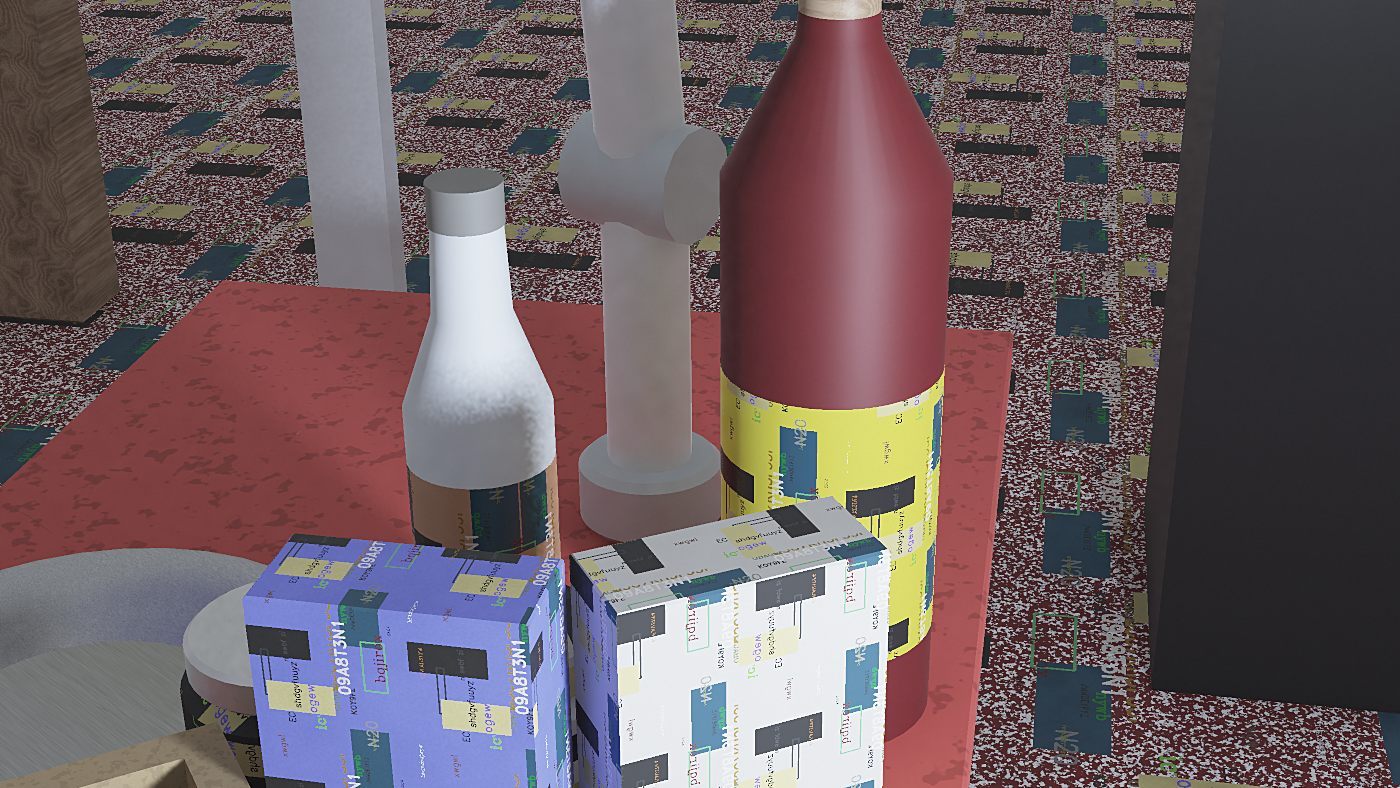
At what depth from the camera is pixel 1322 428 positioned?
1738 millimetres

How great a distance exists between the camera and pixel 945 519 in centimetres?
96.3

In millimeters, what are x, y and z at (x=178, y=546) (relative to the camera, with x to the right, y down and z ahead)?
(-254, 74, 946)

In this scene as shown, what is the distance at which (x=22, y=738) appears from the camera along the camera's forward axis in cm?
79.6

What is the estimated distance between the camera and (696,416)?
107.0 centimetres

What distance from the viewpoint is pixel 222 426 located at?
1064mm

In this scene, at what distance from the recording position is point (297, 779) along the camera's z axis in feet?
1.861

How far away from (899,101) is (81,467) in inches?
20.93

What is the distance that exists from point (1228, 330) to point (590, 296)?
49.53 inches

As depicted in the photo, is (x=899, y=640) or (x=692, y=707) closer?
(x=692, y=707)

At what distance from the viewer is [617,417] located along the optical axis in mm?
930

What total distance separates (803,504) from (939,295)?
0.515 feet

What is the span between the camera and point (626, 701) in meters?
0.556

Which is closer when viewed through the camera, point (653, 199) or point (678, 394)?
point (653, 199)

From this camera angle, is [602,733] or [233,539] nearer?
[602,733]

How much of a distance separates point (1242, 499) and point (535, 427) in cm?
117.3

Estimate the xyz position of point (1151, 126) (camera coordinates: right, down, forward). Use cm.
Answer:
(81.5, -48.3, 349.9)
